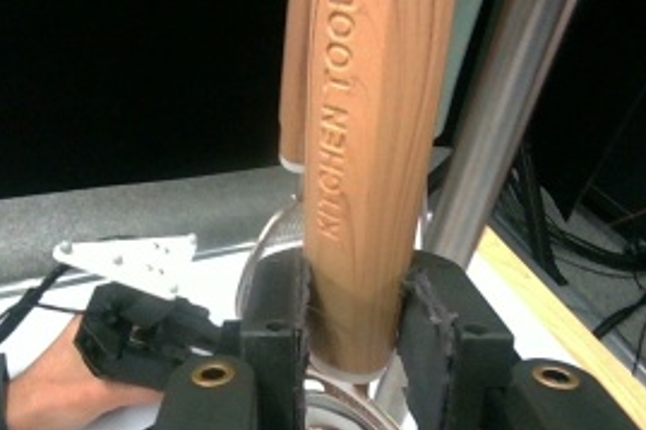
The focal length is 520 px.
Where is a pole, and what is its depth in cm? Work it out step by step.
Position in the image: (503, 102)
Opposite edges: (466, 102), (524, 125)
Apparent size = sqrt((524 - 466)**2 + (125 - 102)**2) = 62 px
Real size ~ 1.7 cm
Distance from the camera = focal length * real size / apparent size = 520 * 1.7 / 62 = 14.3 cm
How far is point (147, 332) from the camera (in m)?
0.335
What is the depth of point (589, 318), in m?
1.385
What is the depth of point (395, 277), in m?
0.096
